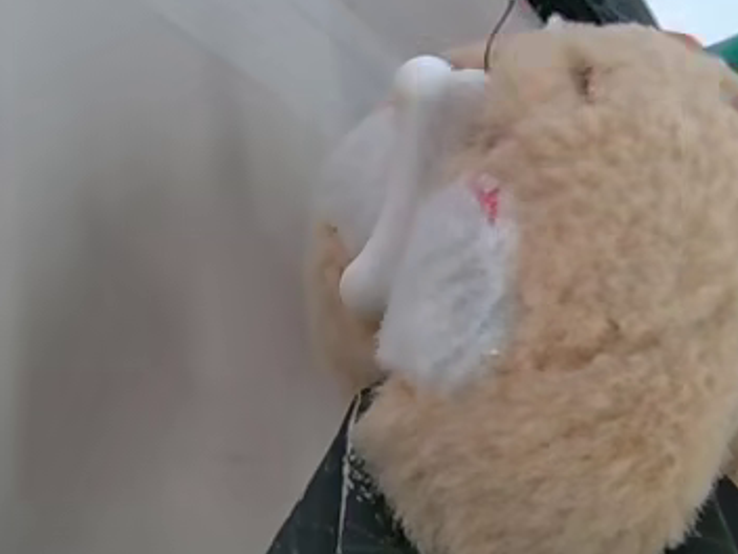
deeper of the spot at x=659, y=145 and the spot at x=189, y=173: the spot at x=189, y=173
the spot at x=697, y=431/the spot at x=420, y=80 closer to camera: the spot at x=697, y=431
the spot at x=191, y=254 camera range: 13.7 cm
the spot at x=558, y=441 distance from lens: 6.0 cm
